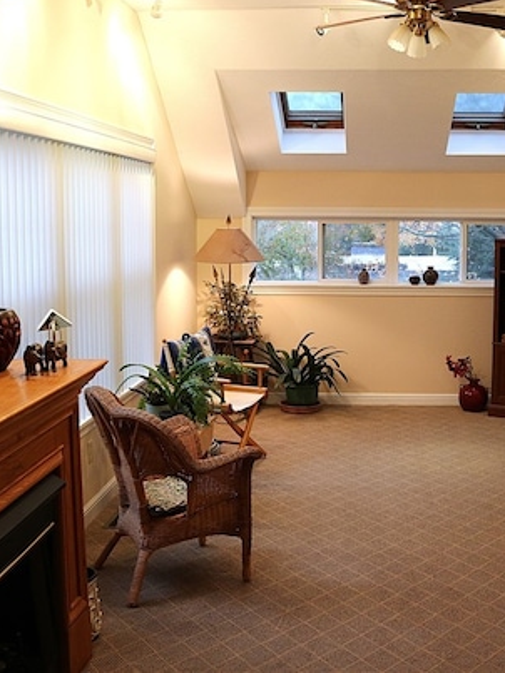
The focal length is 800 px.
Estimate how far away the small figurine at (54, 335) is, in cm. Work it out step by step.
Edge pixels: (56, 310), (49, 371)
Actual size ≈ 21.4 cm
Size in pixels = √((56 - 49)² + (371 - 310)²) = 61 px
Depth = focal length × actual size / size in pixels = 800 × 21.4 / 61 = 280.7 cm
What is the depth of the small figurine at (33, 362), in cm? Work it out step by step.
Edge pixels: (31, 344), (35, 375)
Actual size ≈ 10.5 cm
Size in pixels = √((35 - 31)² + (375 - 344)²) = 31 px
Depth = focal length × actual size / size in pixels = 800 × 10.5 / 31 = 271.0 cm
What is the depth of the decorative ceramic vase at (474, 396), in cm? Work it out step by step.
Edge pixels: (473, 380), (473, 412)
Actual size ≈ 27.7 cm
Size in pixels = 412 - 380 = 32 px
Depth = focal length × actual size / size in pixels = 800 × 27.7 / 32 = 692.5 cm
